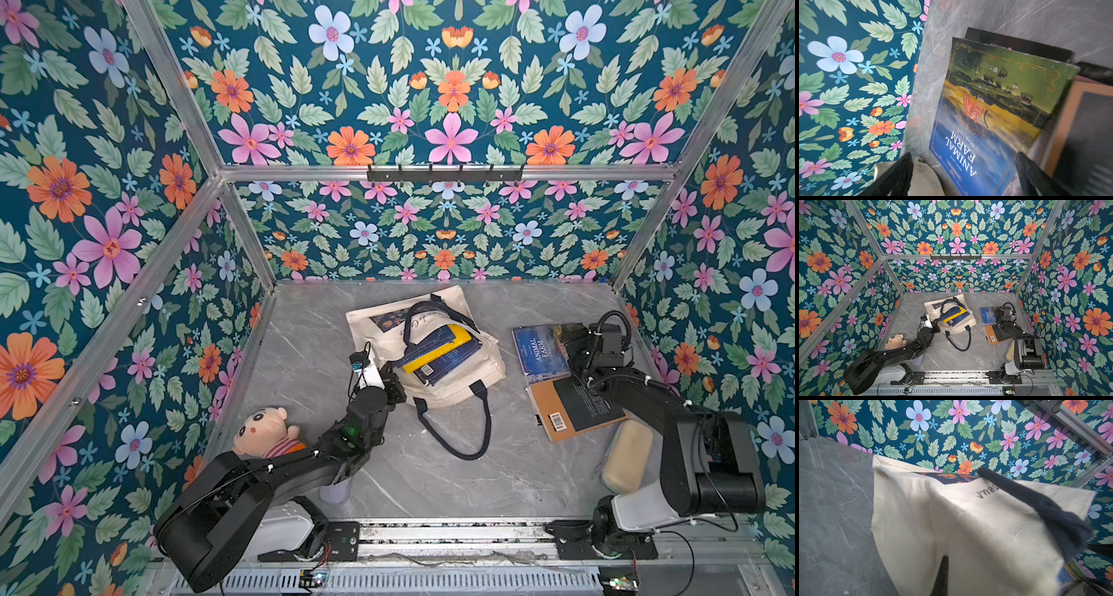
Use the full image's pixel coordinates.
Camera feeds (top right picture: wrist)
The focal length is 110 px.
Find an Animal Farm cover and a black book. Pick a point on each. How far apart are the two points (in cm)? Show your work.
Animal Farm cover: pixel (994, 110), depth ≈ 13.0 cm
Black book: pixel (1020, 44), depth ≈ 13.1 cm
Offset in the image plane ≈ 7.9 cm
Depth offset = 13.1 - 13.0 = 0.1 cm
Total distance = √(offset in the image plane² + depth offset²) = √(7.9² + 0.1²) = 7.9 cm
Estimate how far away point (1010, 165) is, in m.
0.117
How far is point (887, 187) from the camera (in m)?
0.068
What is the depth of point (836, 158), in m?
0.393
